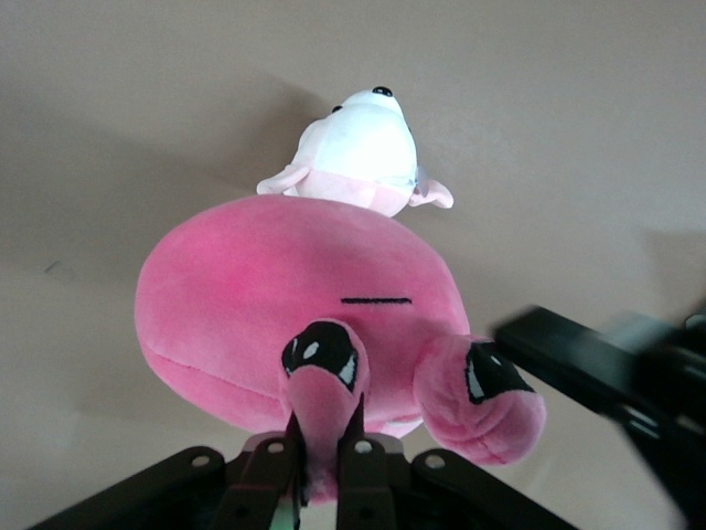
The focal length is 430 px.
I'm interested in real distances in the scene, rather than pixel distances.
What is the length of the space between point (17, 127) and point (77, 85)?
0.067 m

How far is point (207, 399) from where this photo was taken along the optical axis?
19.3 centimetres

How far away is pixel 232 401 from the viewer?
19.0cm

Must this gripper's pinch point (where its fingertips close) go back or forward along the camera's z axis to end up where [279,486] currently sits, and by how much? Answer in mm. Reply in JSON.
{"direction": "back", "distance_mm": 65}

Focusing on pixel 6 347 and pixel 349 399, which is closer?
pixel 349 399

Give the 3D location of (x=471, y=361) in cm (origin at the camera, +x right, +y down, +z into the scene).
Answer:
(4.5, 3.6, 16.7)

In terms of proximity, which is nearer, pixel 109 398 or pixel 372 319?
pixel 372 319

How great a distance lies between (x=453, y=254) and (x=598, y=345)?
37.7cm

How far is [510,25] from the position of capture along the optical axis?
0.460m

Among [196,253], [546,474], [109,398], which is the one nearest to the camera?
[196,253]

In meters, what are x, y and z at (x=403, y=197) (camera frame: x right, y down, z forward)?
(0.037, -0.057, 0.335)

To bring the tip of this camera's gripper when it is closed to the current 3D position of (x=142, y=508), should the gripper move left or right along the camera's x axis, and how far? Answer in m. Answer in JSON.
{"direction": "left", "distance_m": 0.037}

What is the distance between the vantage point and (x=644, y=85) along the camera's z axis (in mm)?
522

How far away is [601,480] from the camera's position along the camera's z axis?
790mm

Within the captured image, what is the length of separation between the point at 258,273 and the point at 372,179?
153mm

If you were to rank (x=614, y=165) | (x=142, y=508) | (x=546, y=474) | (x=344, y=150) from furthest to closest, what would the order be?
(x=546, y=474) → (x=614, y=165) → (x=344, y=150) → (x=142, y=508)

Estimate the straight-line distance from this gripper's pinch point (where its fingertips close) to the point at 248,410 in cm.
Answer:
4.5

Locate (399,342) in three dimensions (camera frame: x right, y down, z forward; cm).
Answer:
(1.8, 3.1, 18.1)

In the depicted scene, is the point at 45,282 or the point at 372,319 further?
the point at 45,282

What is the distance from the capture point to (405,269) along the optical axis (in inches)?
7.57

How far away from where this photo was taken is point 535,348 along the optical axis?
169 mm

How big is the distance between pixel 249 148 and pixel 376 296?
31.5 cm

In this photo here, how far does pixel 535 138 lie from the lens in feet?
1.684

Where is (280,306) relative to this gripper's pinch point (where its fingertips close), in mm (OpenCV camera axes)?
(-23, -46, 22)

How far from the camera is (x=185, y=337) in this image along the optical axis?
0.625ft

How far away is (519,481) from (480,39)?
689mm

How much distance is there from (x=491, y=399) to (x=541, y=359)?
2.8 cm
